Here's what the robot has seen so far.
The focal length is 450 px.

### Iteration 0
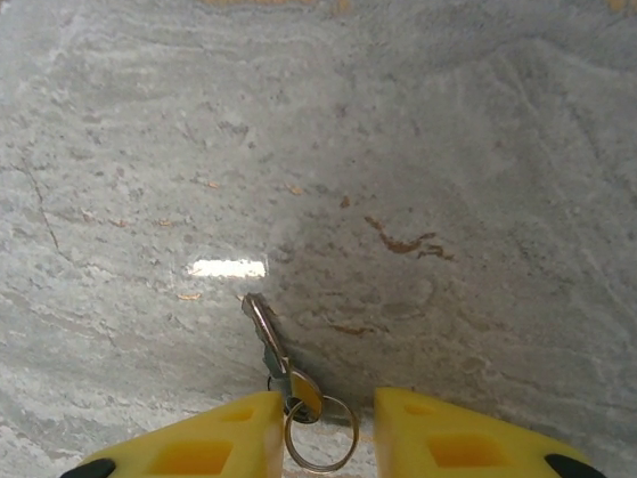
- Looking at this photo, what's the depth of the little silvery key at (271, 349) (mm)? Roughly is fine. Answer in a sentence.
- It's roughly 91 mm from the lens.
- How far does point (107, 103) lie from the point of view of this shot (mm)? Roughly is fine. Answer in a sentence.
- It's roughly 82 mm from the lens.

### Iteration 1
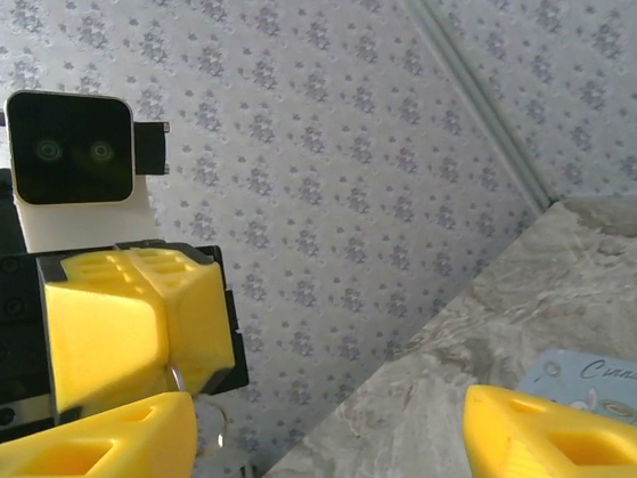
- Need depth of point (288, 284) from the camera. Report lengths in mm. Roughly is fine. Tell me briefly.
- About 737 mm.
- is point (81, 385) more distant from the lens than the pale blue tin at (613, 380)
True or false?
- false
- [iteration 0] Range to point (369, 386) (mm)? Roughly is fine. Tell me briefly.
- Roughly 91 mm from the viewpoint.
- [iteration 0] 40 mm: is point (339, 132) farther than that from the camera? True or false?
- true

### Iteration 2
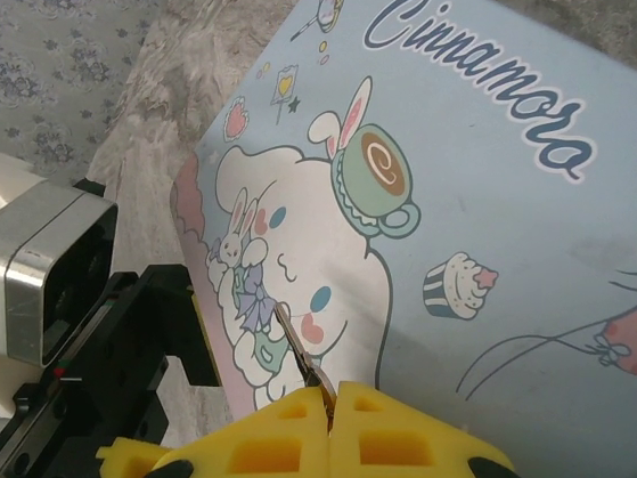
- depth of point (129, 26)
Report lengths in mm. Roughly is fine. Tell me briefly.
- About 576 mm.

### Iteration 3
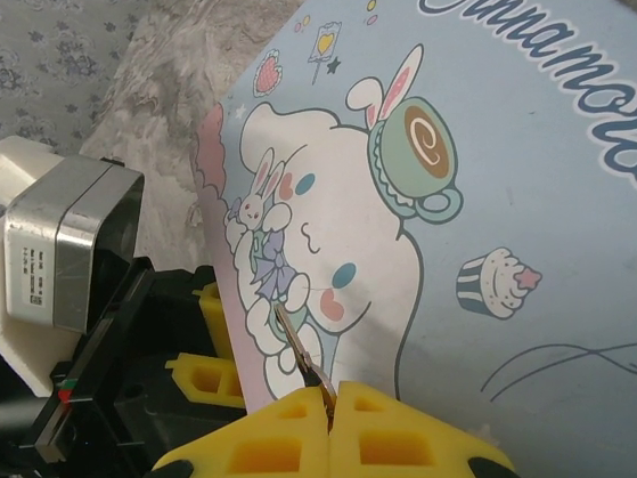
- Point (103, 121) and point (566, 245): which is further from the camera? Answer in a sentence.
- The farther one is point (103, 121).
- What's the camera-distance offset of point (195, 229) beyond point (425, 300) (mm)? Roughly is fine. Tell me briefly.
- 196 mm behind.
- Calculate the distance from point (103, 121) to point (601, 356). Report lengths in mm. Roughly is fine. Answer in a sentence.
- It's about 538 mm.
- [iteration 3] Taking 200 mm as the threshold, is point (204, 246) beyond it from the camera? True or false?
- true
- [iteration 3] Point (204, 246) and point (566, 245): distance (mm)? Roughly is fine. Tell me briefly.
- About 239 mm apart.

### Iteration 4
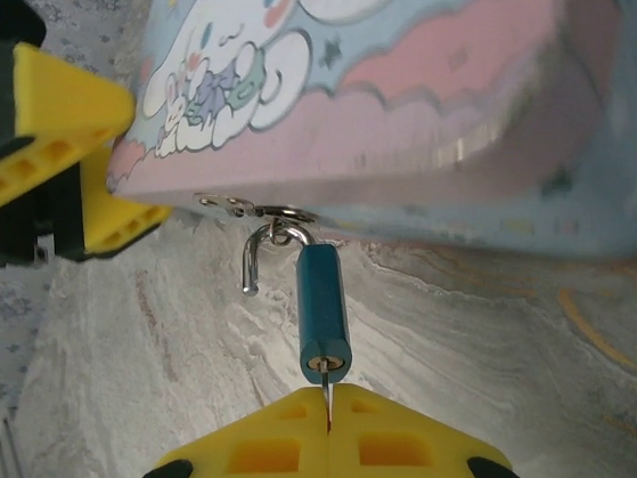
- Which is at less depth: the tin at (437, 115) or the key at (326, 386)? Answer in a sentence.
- The tin is the nearer one.
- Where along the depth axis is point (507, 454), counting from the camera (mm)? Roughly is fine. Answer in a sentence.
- I'd say 109 mm.
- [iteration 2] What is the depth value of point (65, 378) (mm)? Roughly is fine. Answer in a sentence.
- Its depth is about 131 mm.
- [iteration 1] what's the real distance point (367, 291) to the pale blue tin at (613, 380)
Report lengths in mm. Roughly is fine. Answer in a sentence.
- They're about 461 mm apart.
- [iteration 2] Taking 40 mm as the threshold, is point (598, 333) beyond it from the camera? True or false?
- true
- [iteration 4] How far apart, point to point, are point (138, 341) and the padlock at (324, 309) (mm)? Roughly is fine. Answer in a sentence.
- That's roughly 255 mm.
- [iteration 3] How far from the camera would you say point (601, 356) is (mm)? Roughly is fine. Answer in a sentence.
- That's 86 mm.
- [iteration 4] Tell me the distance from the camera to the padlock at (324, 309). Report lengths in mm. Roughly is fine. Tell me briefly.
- Roughly 93 mm from the viewpoint.
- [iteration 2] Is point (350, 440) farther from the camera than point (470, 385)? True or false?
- false
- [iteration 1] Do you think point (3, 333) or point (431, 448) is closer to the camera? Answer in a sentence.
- Point (3, 333) is closer.
